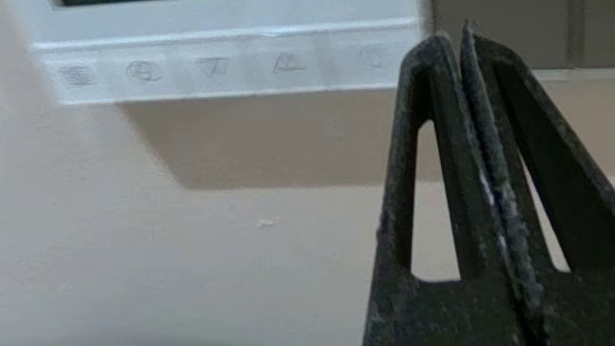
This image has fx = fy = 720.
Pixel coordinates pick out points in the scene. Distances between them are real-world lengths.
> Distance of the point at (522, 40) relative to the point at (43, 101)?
Roughly 11.9 centimetres.
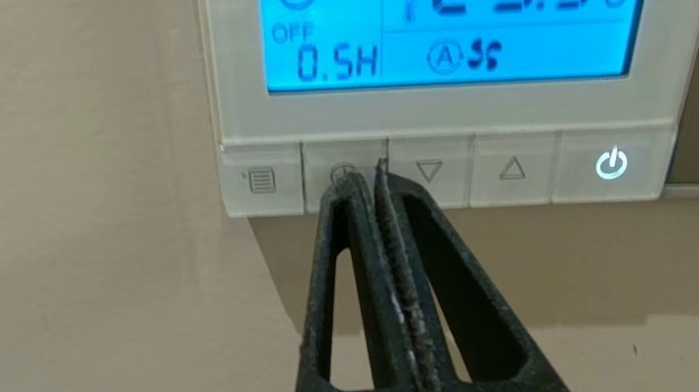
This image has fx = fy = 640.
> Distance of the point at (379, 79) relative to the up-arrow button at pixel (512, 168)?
Roughly 3.0 centimetres.
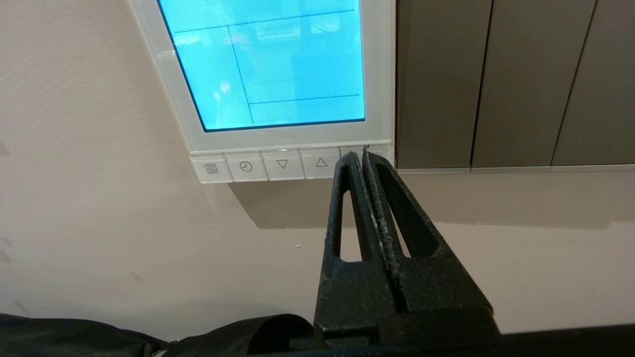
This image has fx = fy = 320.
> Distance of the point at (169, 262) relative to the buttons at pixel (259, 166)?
Roughly 11.2 centimetres.
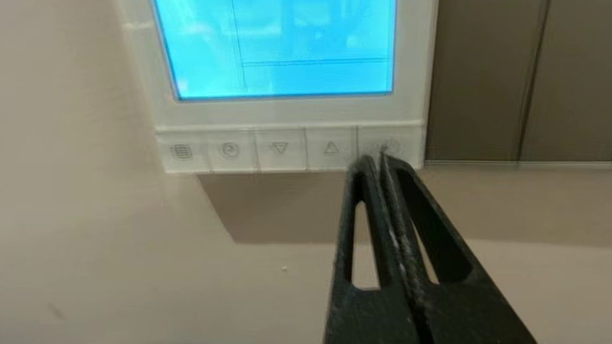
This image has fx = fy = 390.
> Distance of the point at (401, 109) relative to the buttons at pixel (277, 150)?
Roughly 3.9 centimetres.
